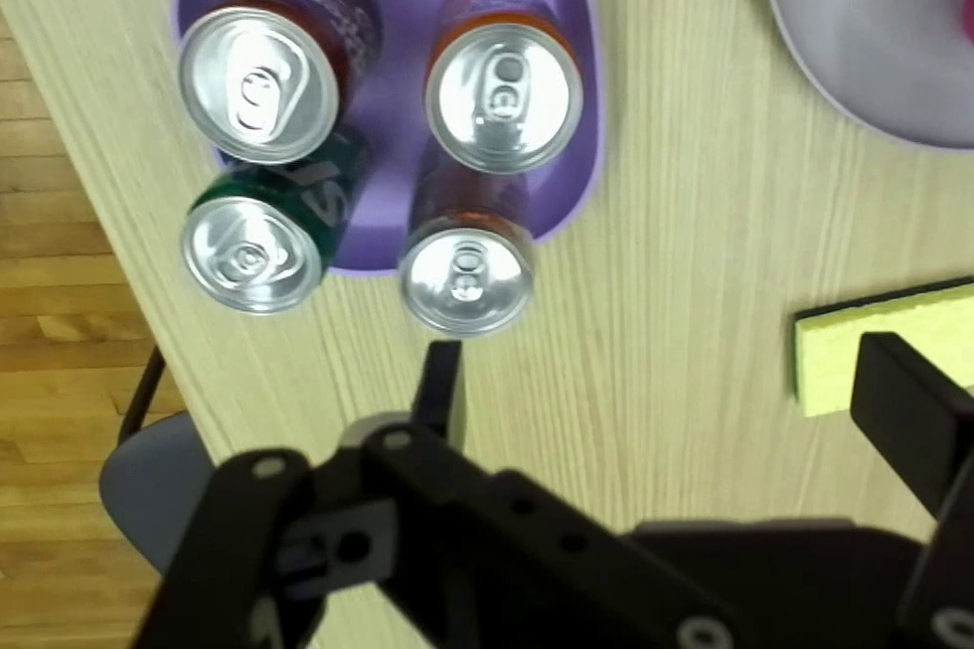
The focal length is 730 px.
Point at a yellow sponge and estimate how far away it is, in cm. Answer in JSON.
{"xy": [938, 314], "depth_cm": 42.4}
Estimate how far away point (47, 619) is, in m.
1.76
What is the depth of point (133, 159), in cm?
37.3
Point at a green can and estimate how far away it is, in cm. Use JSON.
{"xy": [266, 223], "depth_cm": 27.3}
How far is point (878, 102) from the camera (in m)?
0.36
